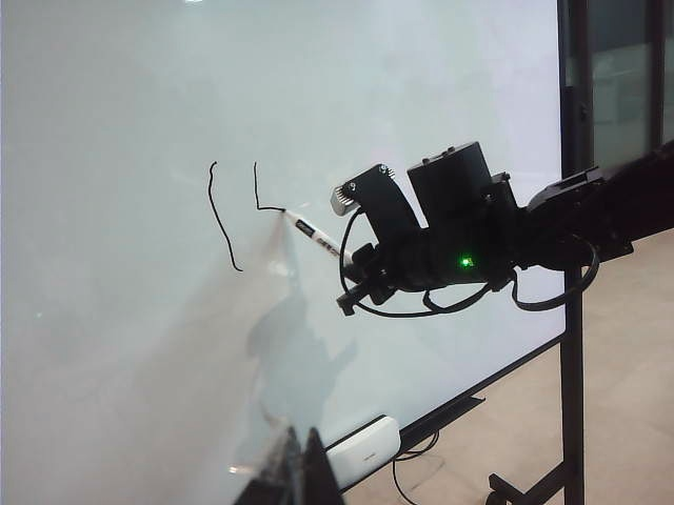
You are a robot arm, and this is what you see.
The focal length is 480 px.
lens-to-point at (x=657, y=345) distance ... 2.03 m.
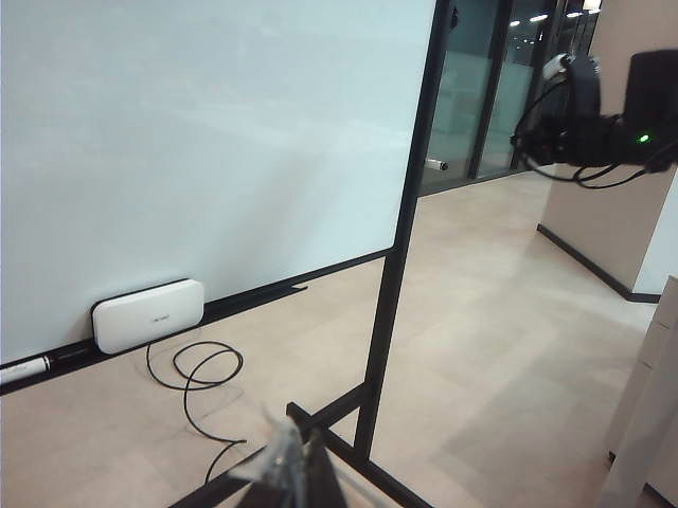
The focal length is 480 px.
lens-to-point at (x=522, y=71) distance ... 4.47 m.
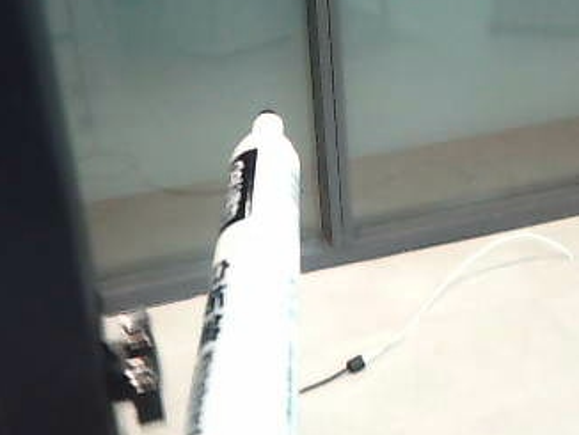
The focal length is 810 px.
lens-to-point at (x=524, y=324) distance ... 1.78 m.
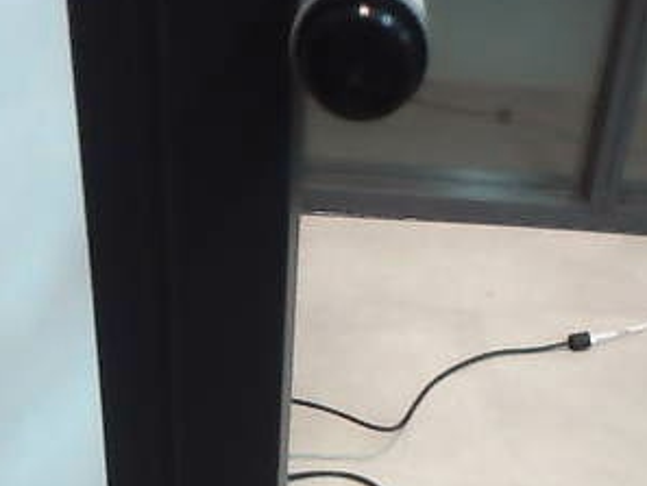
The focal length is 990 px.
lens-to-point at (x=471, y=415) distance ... 1.43 m.
